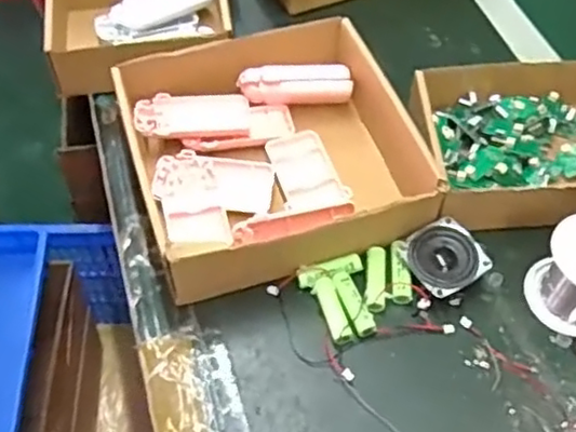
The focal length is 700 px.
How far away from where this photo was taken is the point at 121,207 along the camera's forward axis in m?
0.561

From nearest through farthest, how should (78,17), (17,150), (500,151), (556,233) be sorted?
1. (556,233)
2. (500,151)
3. (78,17)
4. (17,150)

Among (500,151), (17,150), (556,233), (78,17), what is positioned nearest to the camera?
(556,233)

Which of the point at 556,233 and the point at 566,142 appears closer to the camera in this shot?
the point at 556,233

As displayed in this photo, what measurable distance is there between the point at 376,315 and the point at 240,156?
0.589ft

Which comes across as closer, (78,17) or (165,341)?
(165,341)

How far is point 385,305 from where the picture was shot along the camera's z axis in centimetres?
50.2

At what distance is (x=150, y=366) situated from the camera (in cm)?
48.2

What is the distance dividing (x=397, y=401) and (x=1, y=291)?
0.681 metres

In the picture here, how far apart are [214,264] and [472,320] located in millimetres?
189

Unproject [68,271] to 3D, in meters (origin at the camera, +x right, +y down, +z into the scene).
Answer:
(-0.319, 0.081, 1.014)

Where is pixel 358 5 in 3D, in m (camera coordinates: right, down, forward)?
(0.071, -0.211, 0.701)

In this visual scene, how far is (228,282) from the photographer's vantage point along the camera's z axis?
499 millimetres

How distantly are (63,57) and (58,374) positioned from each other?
0.546 metres

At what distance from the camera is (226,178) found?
0.551m

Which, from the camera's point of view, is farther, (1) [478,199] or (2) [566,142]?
(2) [566,142]

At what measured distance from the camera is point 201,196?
54.7 centimetres

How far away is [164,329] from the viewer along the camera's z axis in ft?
1.640

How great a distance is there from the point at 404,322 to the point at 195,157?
0.208 m

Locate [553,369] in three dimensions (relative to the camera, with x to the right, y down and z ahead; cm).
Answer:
(18.3, 10.6, 48.2)

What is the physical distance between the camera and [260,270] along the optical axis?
501 mm

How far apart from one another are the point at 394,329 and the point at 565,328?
0.121m

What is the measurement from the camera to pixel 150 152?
59.6 centimetres
